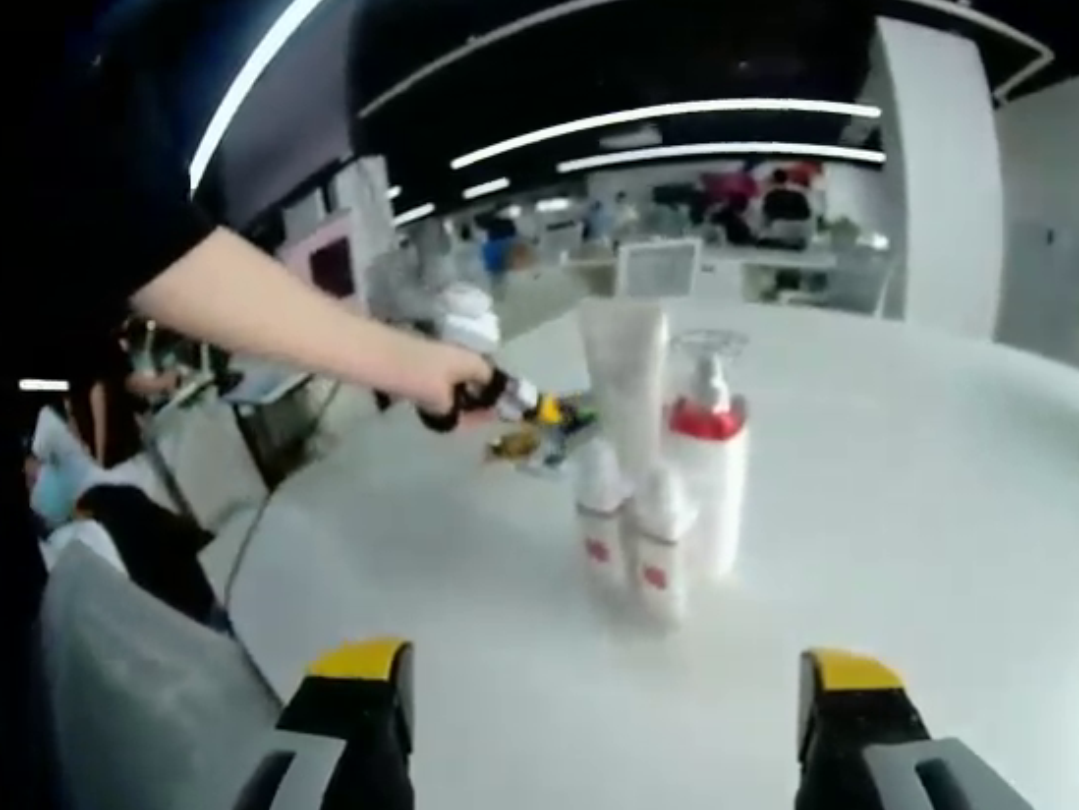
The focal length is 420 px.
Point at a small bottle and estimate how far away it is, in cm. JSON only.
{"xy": [667, 514], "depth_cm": 19.9}
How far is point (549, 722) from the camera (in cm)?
20.1
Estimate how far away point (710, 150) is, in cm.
306.6
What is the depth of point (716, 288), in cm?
218.2
